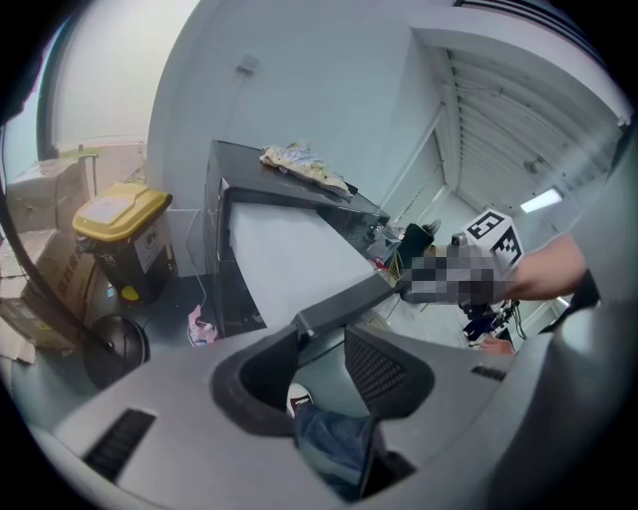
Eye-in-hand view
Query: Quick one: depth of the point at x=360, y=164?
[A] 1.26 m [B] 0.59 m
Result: [A]
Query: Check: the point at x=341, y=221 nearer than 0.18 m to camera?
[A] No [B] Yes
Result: [A]
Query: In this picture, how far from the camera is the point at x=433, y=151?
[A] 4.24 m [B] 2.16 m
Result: [B]
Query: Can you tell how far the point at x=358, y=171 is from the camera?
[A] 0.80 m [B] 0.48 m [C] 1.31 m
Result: [C]
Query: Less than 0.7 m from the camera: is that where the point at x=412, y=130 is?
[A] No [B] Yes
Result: [A]
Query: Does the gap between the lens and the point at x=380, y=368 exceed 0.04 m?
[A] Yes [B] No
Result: [A]
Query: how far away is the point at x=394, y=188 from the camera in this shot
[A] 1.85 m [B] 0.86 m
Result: [A]
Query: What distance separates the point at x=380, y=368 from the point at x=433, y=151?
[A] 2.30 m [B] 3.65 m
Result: [B]
